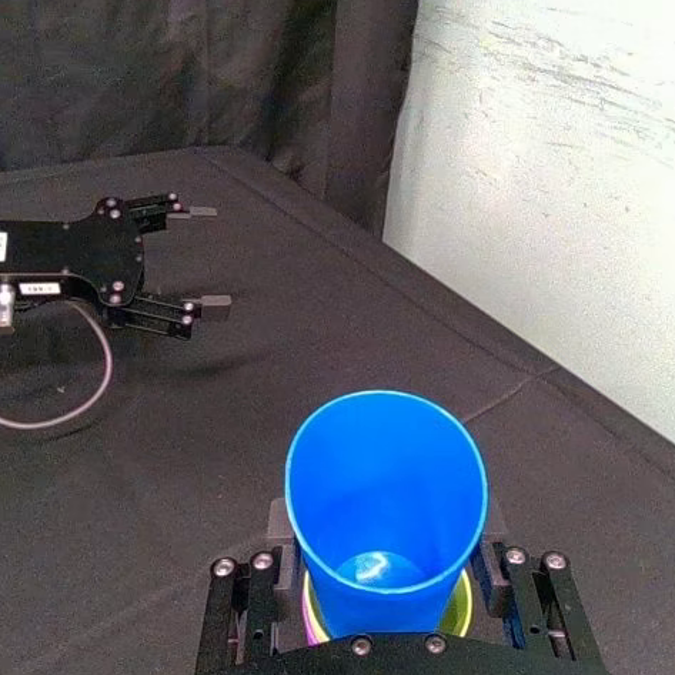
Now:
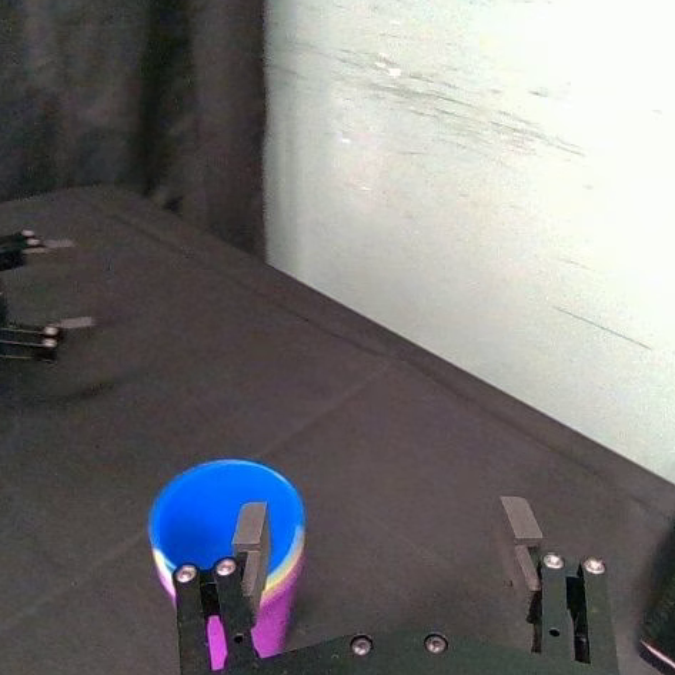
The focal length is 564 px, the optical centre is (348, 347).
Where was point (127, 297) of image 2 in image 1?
[251, 269]
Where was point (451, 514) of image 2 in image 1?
[601, 572]
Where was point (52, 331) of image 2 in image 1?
[189, 307]
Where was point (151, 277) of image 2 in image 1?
[275, 250]
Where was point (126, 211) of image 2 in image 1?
[251, 177]
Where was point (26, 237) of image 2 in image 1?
[170, 201]
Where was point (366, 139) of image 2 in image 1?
[509, 123]
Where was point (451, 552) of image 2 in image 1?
[602, 620]
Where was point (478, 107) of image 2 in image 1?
[653, 100]
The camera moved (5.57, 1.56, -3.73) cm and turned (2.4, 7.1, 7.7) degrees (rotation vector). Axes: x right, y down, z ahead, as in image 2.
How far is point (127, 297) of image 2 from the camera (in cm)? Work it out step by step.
Same point in image 1: (251, 269)
Lens distortion: small
Corrected for the turn = (251, 269) rotated by (-2.4, -7.1, -7.7) degrees = (170, 310)
Parallax in x = 170 - 127 = 43 px
Pixels from centre = 170 - 348 = -178 px
Depth = (focal length * move right - pixels from centre * move ahead) / parallax = (564 * 5.57 - (-178) * (-3.73)) / 43 = (3141.48 - 663.94) / 43 = 2477.54 / 43 = 57.6 cm
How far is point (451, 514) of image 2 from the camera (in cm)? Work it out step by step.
Same point in image 1: (601, 572)
Lens distortion: small
Corrected for the turn = (601, 572) rotated by (-2.4, -7.1, -7.7) degrees = (552, 557)
Parallax in x = 552 - 451 = 101 px
Pixels from centre = 552 - 348 = 204 px
Depth = (focal length * move right - pixels from centre * move ahead) / parallax = (564 * 5.57 - 204 * (-3.73)) / 101 = (3141.48 - (-760.92)) / 101 = 3902.4 / 101 = 38.6 cm
